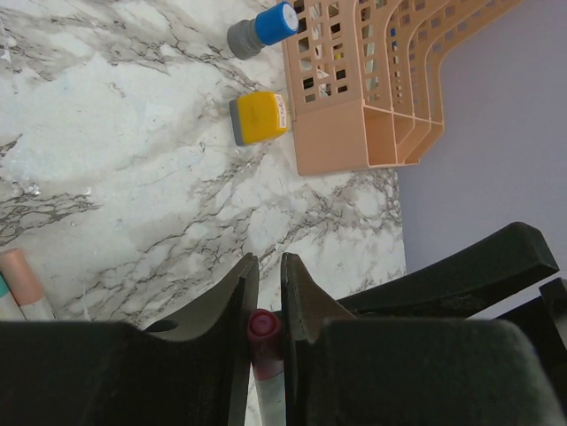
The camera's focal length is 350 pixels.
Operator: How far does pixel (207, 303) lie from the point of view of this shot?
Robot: 91 mm
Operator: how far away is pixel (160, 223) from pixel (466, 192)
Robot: 547 mm
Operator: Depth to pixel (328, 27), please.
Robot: 358 mm
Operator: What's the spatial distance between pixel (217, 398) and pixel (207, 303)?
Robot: 28 mm
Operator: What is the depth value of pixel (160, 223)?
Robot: 265 mm
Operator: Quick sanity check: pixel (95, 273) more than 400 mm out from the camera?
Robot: no
